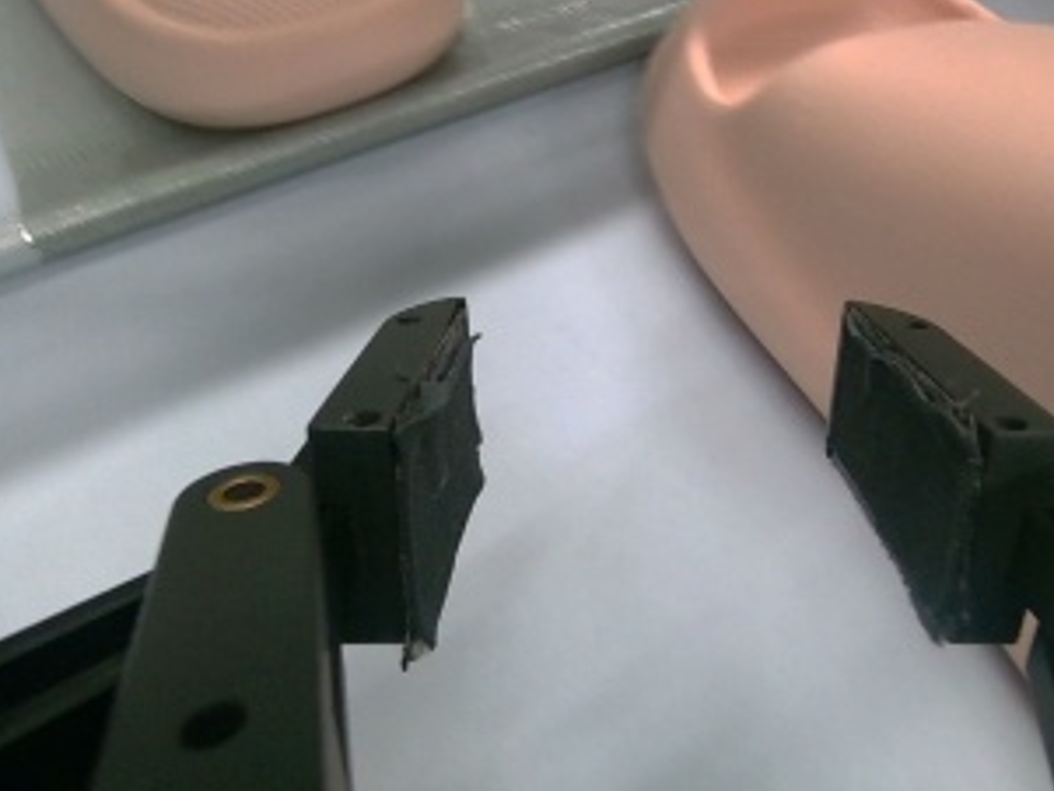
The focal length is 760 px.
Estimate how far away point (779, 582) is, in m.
0.148
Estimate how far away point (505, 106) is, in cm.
20.0
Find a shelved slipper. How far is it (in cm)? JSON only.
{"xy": [236, 36], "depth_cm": 15.7}
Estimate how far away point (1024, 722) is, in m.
0.140
